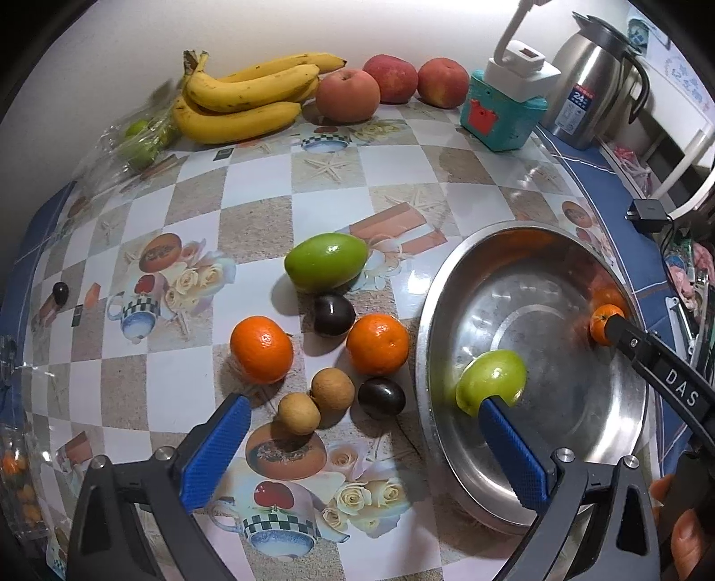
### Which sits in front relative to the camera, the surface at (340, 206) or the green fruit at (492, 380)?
The green fruit at (492, 380)

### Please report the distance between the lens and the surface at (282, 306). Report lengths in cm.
Roughly 18.7 centimeters

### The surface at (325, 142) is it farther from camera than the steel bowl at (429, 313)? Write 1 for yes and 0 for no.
1

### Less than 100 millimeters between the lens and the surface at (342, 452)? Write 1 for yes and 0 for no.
0

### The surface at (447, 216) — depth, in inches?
Roughly 8.5 inches

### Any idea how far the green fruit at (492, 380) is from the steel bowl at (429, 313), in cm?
Roughly 5.4 centimeters

